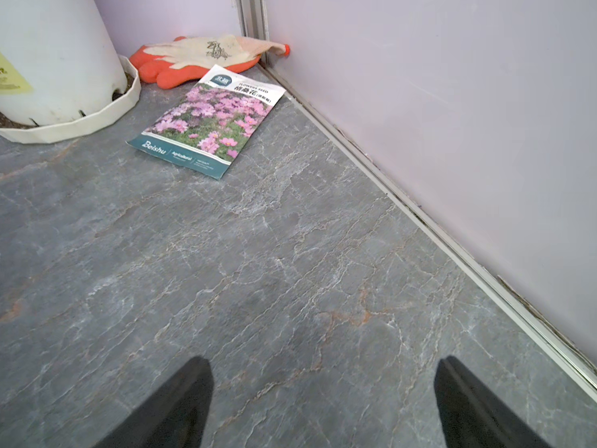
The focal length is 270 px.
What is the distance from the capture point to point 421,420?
170 millimetres

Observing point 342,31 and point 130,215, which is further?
point 342,31

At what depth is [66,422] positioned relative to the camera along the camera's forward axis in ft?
0.57

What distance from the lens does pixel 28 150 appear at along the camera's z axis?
308 mm

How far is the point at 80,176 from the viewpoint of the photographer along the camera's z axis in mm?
288

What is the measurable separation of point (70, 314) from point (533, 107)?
371mm

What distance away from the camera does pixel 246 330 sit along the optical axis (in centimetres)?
20.4

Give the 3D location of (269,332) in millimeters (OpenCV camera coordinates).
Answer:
(-21, 75, 202)

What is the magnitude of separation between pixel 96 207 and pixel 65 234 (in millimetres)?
31

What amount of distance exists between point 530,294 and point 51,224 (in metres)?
0.46

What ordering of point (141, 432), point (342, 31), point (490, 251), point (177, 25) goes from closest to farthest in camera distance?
point (141, 432) → point (490, 251) → point (342, 31) → point (177, 25)

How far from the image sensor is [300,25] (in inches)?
15.39

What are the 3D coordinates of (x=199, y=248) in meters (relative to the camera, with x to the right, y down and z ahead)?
(-0.085, 0.020, 0.243)

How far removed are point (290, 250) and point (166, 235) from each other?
4.38 inches

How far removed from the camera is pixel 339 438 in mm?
166

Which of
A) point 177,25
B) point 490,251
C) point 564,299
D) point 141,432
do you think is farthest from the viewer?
point 177,25

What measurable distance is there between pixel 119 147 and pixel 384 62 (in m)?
0.30

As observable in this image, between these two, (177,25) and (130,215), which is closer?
(130,215)

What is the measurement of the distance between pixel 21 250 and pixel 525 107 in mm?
416

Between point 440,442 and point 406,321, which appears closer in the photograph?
point 440,442

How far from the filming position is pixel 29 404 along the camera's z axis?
0.18 meters

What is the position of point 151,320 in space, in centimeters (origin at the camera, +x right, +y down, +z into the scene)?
(-10.7, 6.6, 20.8)

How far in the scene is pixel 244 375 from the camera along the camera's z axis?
0.19m
